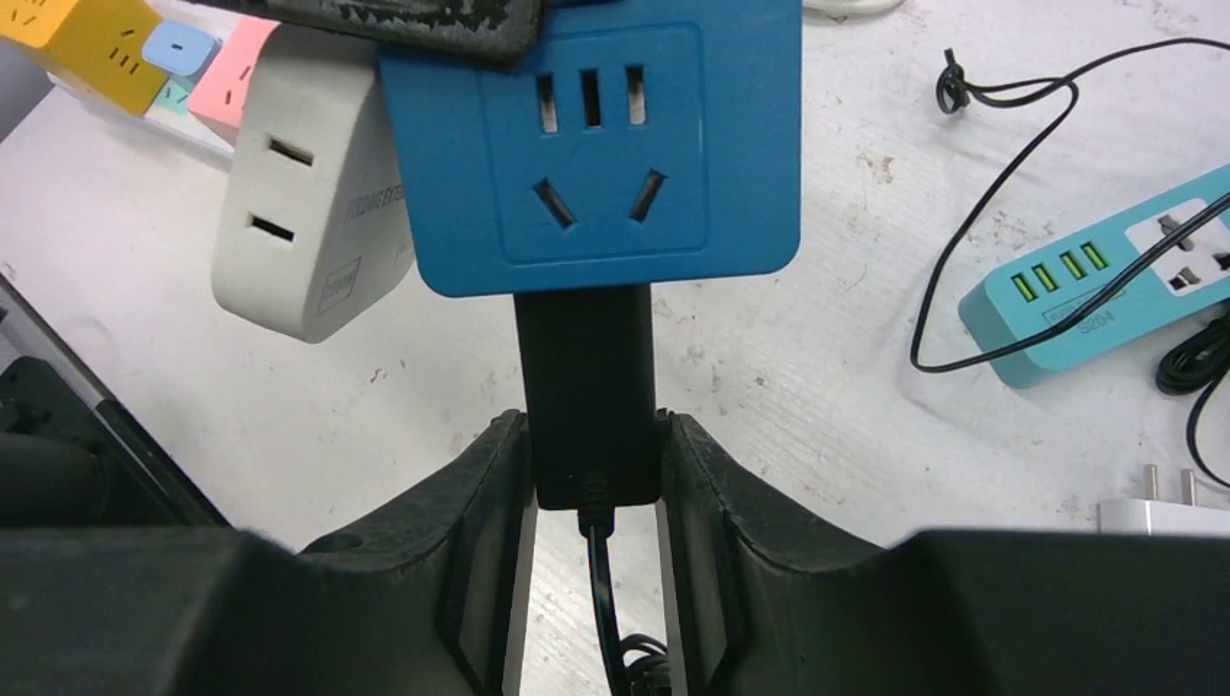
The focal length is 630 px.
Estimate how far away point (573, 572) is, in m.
0.292
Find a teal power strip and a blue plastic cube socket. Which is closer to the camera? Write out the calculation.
Teal power strip: pixel (1039, 286), depth ≈ 25.9 cm
Blue plastic cube socket: pixel (599, 163), depth ≈ 9.5 cm
Comparison: 9.5 < 25.9
Closer: blue plastic cube socket
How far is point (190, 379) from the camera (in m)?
0.363
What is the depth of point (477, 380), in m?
0.328
